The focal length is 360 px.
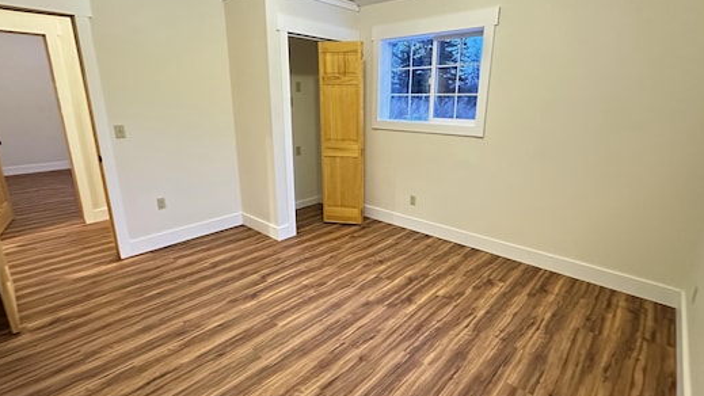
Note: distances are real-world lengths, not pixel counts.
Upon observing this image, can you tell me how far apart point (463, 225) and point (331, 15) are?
8.34ft

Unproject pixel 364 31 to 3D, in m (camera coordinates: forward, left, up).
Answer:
(3.88, -0.14, 1.82)

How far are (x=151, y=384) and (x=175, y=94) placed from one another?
2.52 meters

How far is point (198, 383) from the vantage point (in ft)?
6.21

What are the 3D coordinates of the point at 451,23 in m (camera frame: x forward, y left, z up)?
(3.17, -0.90, 1.58)

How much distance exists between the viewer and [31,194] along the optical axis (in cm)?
539

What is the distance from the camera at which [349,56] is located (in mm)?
3662

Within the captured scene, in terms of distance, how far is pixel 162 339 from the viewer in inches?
87.6

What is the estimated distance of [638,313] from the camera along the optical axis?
2.43 m

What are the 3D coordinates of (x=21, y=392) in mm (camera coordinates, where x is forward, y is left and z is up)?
(1842, 1657, -975)

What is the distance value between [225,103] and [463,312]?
9.90 feet

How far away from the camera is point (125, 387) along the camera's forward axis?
187cm

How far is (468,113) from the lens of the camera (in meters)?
3.39

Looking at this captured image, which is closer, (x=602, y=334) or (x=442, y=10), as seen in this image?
(x=602, y=334)

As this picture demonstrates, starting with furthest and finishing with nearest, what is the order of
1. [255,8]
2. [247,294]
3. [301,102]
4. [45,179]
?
1. [45,179]
2. [301,102]
3. [255,8]
4. [247,294]

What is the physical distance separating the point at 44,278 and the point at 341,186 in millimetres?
2740

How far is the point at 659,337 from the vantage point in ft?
7.18

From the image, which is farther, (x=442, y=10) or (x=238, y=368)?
(x=442, y=10)

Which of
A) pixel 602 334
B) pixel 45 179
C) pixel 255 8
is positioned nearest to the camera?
pixel 602 334

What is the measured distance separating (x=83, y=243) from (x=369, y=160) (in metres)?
3.09

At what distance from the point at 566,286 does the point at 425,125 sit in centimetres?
191

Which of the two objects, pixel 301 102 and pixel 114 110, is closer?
pixel 114 110

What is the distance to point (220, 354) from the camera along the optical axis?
2096 millimetres
